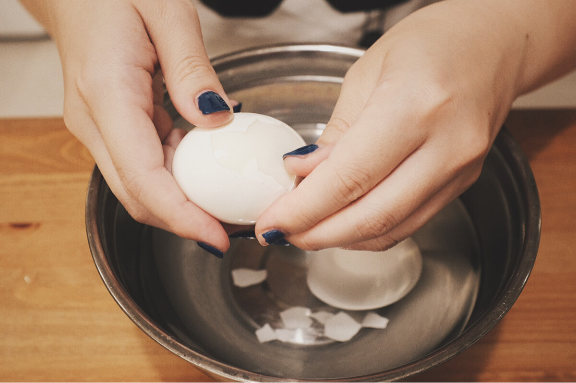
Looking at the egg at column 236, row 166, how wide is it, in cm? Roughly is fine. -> 4 cm
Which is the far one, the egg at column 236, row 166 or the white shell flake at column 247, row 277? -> the white shell flake
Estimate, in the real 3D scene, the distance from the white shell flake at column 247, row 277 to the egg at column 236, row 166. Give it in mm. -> 80 mm
